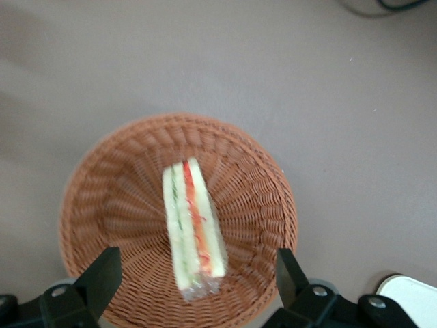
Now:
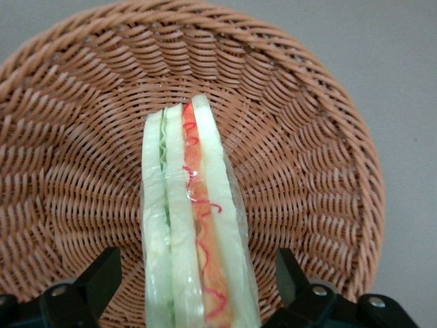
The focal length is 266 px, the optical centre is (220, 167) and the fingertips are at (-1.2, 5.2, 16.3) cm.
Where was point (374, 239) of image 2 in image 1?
[292, 231]
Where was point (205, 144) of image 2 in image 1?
[197, 187]
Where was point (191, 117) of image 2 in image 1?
[188, 172]
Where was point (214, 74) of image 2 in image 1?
[199, 144]
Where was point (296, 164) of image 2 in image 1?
[251, 190]
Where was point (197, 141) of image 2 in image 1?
[192, 185]
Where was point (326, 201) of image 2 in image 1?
[269, 211]
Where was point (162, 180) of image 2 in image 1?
[175, 207]
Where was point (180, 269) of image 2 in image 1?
[187, 247]
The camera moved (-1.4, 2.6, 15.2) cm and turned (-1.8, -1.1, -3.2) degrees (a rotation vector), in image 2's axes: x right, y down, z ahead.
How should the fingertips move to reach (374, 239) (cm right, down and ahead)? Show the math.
In image 1: (292, 231)
Lens distortion: small
Corrected for the turn = (292, 231) rotated by (1.8, 1.1, 3.2) degrees = (294, 227)
Disparity in x = 294 − 374 = -80 px
Pixels from centre = 294 − 220 = 74 px
Depth = (focal length × move right − pixels from centre × move ahead) ÷ disparity = (266 × (-1.4) − 74 × 15.2) ÷ (-80) = (-372.4 − 1124.8) ÷ (-80) = -1497.2 ÷ (-80) = 18.7 cm
Right of the camera = (x − centre x) × depth ÷ focal length = (374 − 220) × 18.7 ÷ 266 = 10.8 cm
Down from the camera = (y − centre y) × depth ÷ focal length = (239 − 167) × 18.7 ÷ 266 = 5.1 cm
From the fingertips = (right, down, depth) − fingertips = (10.8, 5.1, 18.7) − (-1.2, 5.2, 16.3) = (12.0, -0.1, 2.4) cm
Is that point where the fingertips would close? no
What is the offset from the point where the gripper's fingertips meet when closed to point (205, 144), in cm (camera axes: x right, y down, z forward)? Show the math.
In image 1: (197, 187)
Lens distortion: small
Corrected for the turn = (197, 187) rotated by (1.8, 1.1, 3.2) degrees = (201, 177)
Disparity in y = 177 − 144 = 33 px
Pixels from centre = 177 − 167 = 10 px
Depth = (focal length × move down − pixels from centre × move ahead) ÷ disparity = (266 × 2.6 − 10 × 15.2) ÷ 33 = (691.6 − 152) ÷ 33 = 539.6 ÷ 33 = 16.4 cm
Right of the camera = (x − centre x) × depth ÷ focal length = (205 − 220) × 16.4 ÷ 266 = -0.9 cm
Down from the camera = (y − centre y) × depth ÷ focal length = (144 − 167) × 16.4 ÷ 266 = -1.4 cm
From the fingertips = (right, down, depth) − fingertips = (-0.9, -1.4, 16.4) − (-1.2, 5.2, 16.3) = (0.3, -6.6, 0.1) cm
Is that point where the fingertips would close? no
